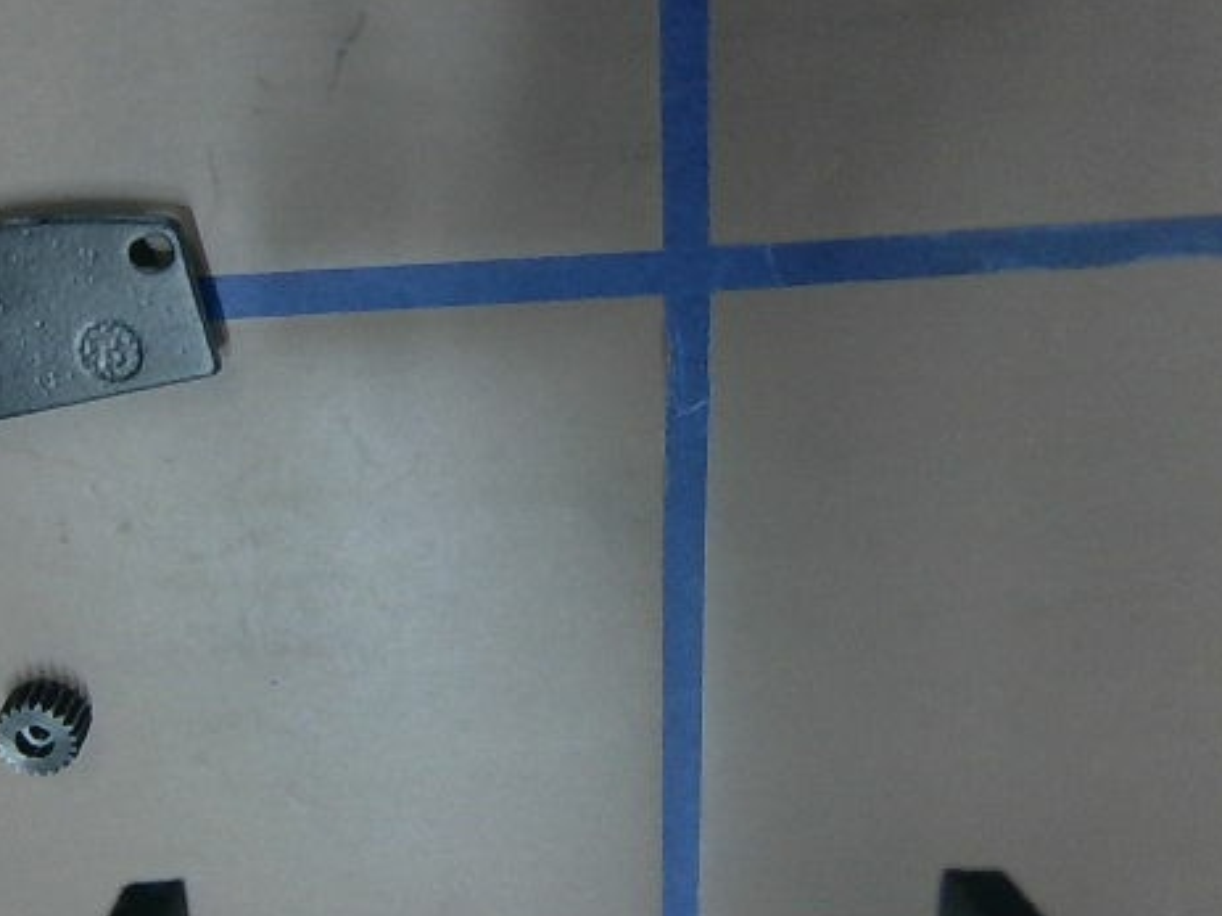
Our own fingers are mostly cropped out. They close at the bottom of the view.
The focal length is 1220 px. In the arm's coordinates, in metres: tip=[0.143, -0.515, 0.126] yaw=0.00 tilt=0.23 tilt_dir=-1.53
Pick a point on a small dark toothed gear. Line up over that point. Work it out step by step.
Small dark toothed gear: pixel (40, 729)
Going straight down, the gripper lands at: (508, 513)
Offset right in the image ≈ -0.118 m
Offset up in the image ≈ -0.054 m
Image right, in the arm's axes = (cos(yaw), sin(yaw)) = (cos(0.00), sin(0.00)) = (1.000, 0.000)
Image up, in the arm's axes = (-sin(yaw), cos(yaw)) = (0.000, 1.000)
Move = offset right * image right + offset up * image up = -0.118 * (1.000, 0.000) + (-0.054) * (0.000, 1.000) = (-0.118, -0.054) m
Target = tip + move = (0.143, -0.515) + (-0.118, -0.054) = (0.025, -0.569) m
Length of the move = sqrt((-0.118)^2 + (-0.054)^2) = 0.130 m
Lined up before moving (within 0.02 m)? 0.130 >= 0.02, so no
